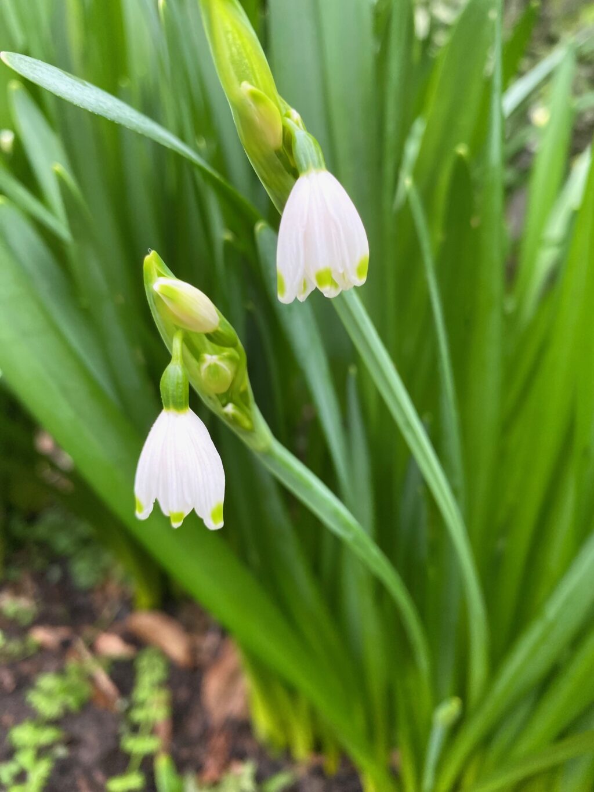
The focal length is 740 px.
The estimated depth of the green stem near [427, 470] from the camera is 12.7 cm.
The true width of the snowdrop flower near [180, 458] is 1.1 cm.
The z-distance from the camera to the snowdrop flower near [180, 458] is 9.8 cm.
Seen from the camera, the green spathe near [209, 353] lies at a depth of 10.4 cm.
